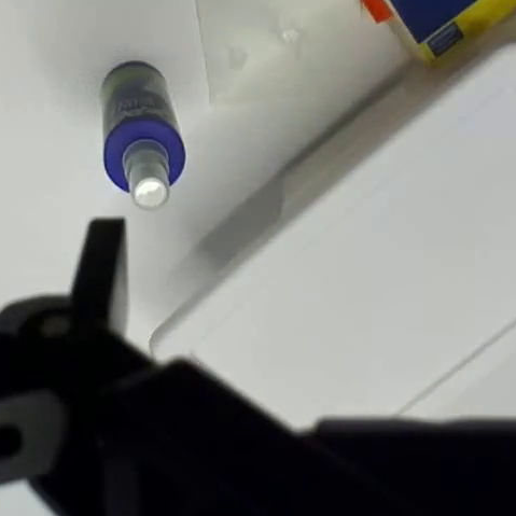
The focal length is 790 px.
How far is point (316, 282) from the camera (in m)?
0.553
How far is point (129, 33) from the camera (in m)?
0.602
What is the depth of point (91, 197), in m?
0.649
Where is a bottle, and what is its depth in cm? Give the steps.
Location: (145, 153)
Endpoints: (105, 137), (179, 134)
Apparent size = sqrt((179 - 105)^2 + (137 - 134)^2) = 74 px
Real size ≈ 4.5 cm
Depth = focal length * real size / apparent size = 790 * 4.5 / 74 = 48.0 cm
